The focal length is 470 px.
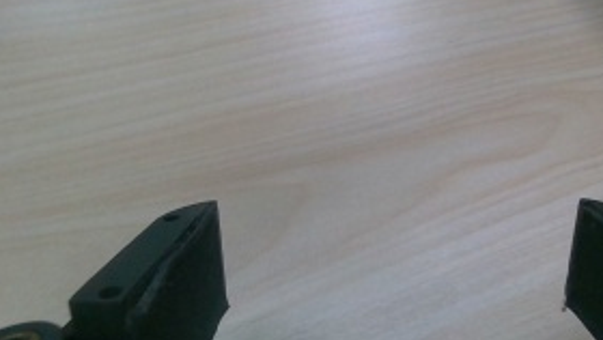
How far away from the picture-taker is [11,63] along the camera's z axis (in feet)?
0.629

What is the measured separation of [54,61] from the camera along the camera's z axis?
0.628 ft

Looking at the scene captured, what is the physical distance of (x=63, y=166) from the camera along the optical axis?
0.530 feet

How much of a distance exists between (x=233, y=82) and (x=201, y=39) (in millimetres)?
29

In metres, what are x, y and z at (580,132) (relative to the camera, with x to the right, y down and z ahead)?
(0.100, -0.014, 0.158)

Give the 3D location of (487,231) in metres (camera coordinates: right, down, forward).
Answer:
(0.057, 0.019, 0.138)

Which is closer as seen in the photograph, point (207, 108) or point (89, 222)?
point (89, 222)

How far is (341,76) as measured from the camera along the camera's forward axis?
18.0 centimetres

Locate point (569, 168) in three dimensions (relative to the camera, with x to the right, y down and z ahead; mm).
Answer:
(91, -1, 150)

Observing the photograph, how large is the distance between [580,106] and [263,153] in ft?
0.387

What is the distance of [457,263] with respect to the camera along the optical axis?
0.436ft

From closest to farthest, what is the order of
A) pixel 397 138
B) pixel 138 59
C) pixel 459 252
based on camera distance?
pixel 459 252 < pixel 397 138 < pixel 138 59

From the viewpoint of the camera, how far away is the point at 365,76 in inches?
7.06

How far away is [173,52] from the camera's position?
0.192m

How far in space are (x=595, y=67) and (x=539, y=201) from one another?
0.073m

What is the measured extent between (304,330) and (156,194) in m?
0.065

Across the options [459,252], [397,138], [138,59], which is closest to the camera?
[459,252]

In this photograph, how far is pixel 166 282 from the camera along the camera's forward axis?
0.074 m

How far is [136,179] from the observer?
157mm

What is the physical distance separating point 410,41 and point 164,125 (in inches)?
3.96

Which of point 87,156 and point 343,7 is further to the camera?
point 343,7

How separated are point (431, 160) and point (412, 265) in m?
0.040

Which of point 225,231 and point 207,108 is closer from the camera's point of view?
point 225,231
